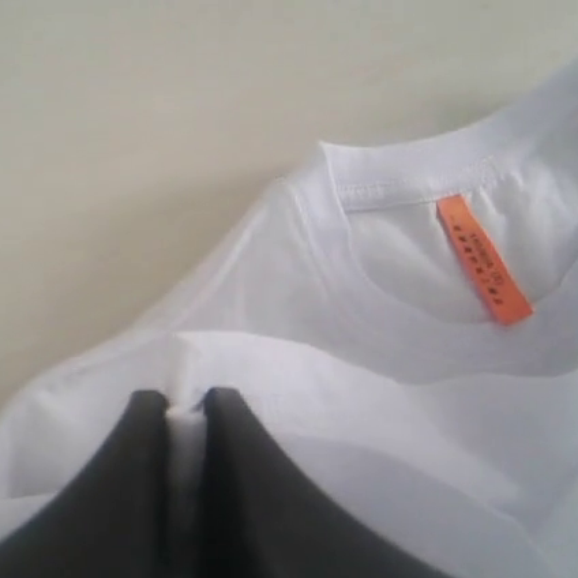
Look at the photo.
If you stretched a string from the orange neck tag at (503, 299) straight to the white T-shirt at (385, 361), how long would it be? In mm, please. Return JSON.
Answer: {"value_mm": 61}
longest dimension the orange neck tag at (503, 299)
In mm, please. Return JSON.
Answer: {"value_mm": 57}
depth from camera for the white T-shirt at (385, 361)
In mm, please. Return JSON.
Answer: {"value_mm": 248}
